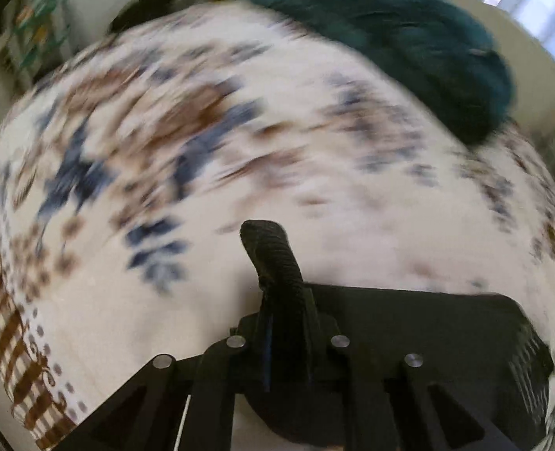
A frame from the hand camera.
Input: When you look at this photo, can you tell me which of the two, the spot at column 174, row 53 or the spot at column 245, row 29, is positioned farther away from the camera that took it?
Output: The spot at column 245, row 29.
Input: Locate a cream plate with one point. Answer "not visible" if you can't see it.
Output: not visible
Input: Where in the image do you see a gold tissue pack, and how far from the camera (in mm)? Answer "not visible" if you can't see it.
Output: not visible
